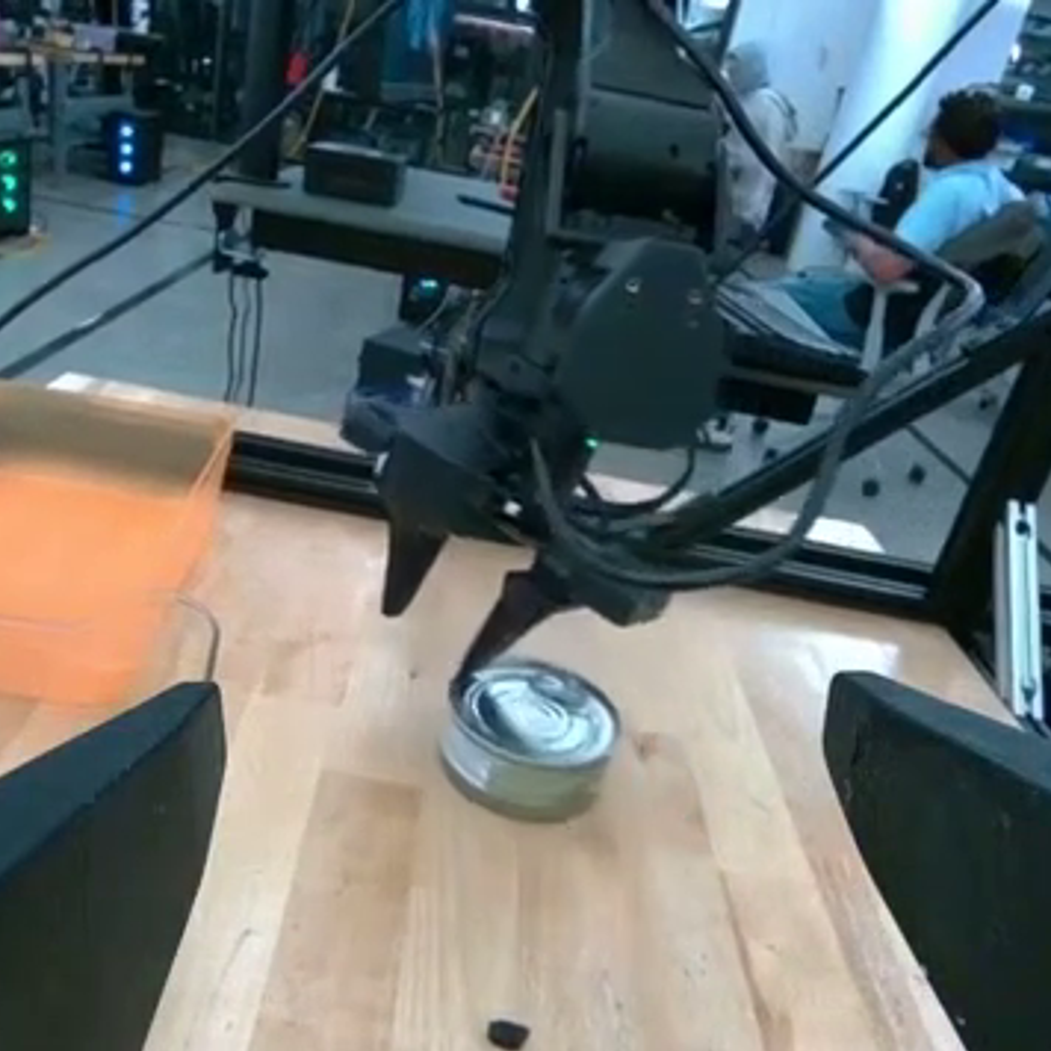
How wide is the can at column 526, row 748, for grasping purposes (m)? The can at column 526, row 748: about 0.076 m.
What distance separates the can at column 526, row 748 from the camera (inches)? I'd estimate 17.5 in.
